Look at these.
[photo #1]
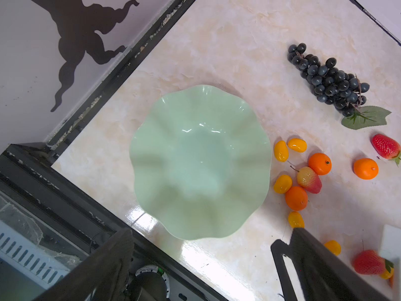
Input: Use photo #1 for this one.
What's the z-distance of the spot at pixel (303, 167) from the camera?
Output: 12.9 in
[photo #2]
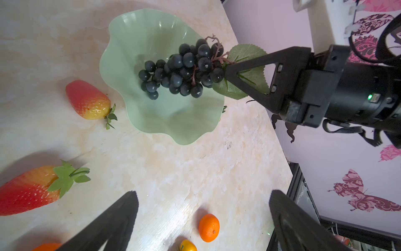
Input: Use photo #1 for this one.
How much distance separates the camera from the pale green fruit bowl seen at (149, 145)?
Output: 11.5 in
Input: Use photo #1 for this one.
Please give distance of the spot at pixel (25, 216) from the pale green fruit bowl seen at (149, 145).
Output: 8.9 in
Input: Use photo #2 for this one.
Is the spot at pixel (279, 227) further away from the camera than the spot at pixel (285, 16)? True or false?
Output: false
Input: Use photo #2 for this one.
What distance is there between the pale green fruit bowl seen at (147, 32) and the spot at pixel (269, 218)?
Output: 21.6 in
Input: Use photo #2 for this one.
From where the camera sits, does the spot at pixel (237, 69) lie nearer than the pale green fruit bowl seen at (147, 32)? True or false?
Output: true
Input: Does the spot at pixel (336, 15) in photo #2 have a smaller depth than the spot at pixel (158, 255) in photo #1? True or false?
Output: true
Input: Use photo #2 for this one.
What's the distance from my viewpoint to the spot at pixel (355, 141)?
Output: 18.2 in
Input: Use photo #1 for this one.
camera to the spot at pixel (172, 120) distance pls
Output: 12.3 in
